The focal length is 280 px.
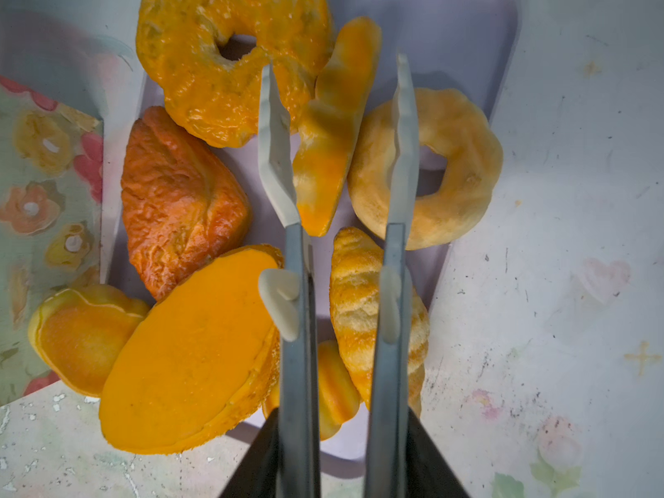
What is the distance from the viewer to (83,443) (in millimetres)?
277

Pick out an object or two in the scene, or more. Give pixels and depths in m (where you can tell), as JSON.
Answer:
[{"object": "slim roll", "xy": [333, 129], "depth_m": 0.176}, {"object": "pale ring doughnut", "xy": [458, 172]}, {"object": "big ring doughnut", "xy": [199, 86]}]

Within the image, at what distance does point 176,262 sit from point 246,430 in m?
0.152

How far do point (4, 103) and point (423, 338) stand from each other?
308 mm

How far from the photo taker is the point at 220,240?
219 millimetres

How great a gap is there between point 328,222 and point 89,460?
1.099ft

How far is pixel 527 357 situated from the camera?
223mm

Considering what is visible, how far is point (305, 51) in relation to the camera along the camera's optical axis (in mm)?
192

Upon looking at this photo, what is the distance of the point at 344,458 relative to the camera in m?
0.241

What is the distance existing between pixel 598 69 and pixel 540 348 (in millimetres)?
203

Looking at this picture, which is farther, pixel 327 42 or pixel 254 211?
pixel 254 211

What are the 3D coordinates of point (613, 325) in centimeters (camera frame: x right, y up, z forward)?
(22.2, -5.6, 21.4)

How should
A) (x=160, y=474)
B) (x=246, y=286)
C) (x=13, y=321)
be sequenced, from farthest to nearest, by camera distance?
(x=160, y=474) > (x=13, y=321) > (x=246, y=286)

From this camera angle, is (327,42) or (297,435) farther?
(327,42)

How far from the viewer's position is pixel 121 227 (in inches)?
9.94

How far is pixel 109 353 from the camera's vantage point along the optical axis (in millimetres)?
217

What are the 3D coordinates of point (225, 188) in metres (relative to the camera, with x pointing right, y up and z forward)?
(-0.081, 0.043, 0.218)

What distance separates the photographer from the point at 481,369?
0.746 feet
